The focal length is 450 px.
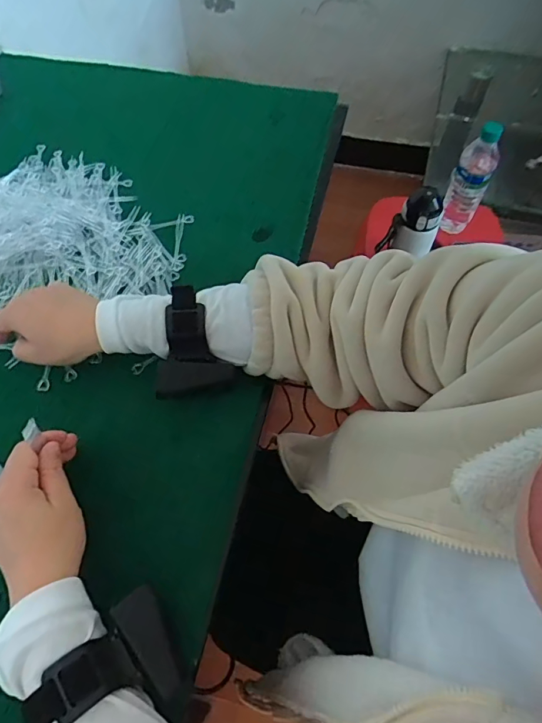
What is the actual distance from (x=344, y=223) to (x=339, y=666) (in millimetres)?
1388

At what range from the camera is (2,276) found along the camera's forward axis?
0.501 meters

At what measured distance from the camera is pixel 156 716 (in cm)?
29.6

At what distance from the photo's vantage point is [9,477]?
0.330 metres

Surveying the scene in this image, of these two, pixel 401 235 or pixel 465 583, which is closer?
pixel 465 583

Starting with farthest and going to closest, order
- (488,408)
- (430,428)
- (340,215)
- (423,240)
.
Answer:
(340,215)
(423,240)
(430,428)
(488,408)

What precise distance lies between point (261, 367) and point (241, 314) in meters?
0.053

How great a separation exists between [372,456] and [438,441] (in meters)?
0.074

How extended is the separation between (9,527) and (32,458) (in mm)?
51

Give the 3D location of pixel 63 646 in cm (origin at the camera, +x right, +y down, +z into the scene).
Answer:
(-13.5, 18.6, 29.0)

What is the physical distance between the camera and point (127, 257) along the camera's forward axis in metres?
0.513

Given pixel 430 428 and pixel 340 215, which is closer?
pixel 430 428

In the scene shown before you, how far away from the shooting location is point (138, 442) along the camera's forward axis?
495 mm

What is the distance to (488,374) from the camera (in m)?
0.267

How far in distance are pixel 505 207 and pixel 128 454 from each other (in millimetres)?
955

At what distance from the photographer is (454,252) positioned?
1.107 feet

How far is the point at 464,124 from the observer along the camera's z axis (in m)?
1.131

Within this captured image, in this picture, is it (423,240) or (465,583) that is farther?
(423,240)

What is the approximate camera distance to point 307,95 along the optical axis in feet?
2.165

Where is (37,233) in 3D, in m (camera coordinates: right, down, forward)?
(-0.266, -0.146, 0.510)

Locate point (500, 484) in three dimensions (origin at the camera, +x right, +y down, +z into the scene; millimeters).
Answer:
(89, 48, 173)

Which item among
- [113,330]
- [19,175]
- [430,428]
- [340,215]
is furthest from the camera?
[340,215]

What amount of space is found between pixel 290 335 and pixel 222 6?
149.8cm
